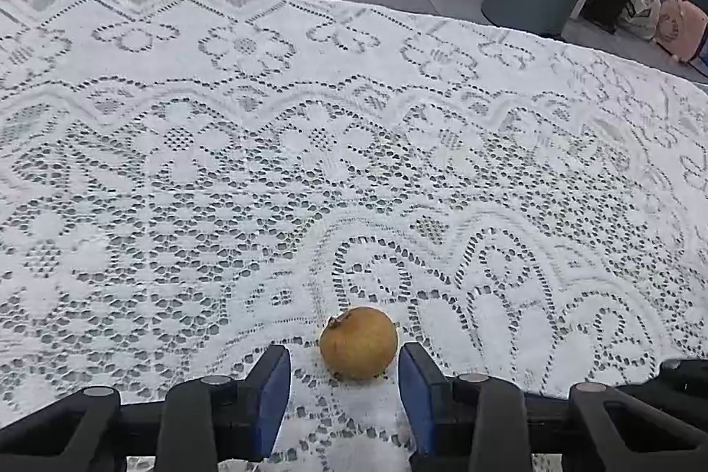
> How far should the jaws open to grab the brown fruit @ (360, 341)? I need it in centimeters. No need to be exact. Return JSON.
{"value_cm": 3}
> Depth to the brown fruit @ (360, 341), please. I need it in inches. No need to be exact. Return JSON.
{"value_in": 7}
